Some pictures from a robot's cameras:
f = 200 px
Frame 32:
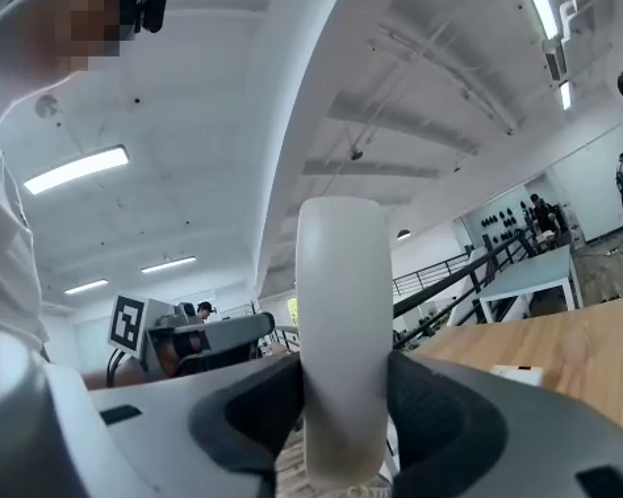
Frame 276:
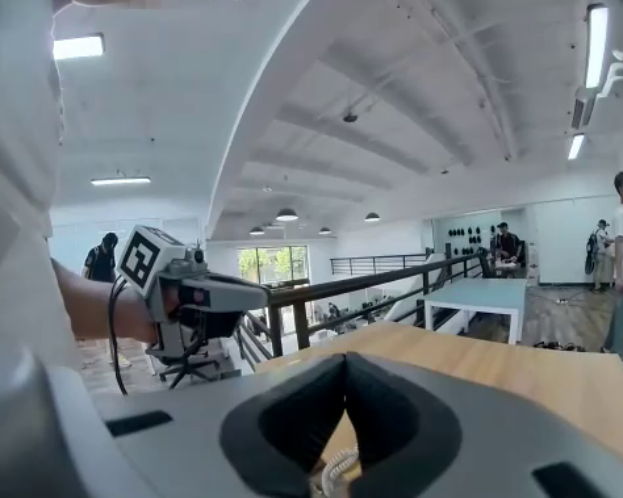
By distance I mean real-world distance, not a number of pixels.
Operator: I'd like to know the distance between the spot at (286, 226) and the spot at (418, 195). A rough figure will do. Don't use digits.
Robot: Four hundred seventy-three centimetres
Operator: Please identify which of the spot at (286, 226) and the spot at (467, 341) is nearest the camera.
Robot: The spot at (467, 341)
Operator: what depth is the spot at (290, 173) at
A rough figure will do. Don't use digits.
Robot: Five hundred thirty-six centimetres
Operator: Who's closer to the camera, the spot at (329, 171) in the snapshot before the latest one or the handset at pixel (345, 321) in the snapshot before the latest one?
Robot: The handset at pixel (345, 321) in the snapshot before the latest one
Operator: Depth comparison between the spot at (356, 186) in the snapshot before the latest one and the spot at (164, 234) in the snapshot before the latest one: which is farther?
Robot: The spot at (356, 186) in the snapshot before the latest one
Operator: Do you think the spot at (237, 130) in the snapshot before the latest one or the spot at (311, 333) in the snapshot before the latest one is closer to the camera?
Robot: The spot at (311, 333) in the snapshot before the latest one
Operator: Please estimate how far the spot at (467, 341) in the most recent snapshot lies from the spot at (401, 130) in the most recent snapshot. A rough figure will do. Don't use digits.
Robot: Four hundred thirty-six centimetres
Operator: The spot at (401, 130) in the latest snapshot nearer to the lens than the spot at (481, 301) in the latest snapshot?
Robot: No
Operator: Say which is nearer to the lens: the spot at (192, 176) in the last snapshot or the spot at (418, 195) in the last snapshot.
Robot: The spot at (192, 176) in the last snapshot
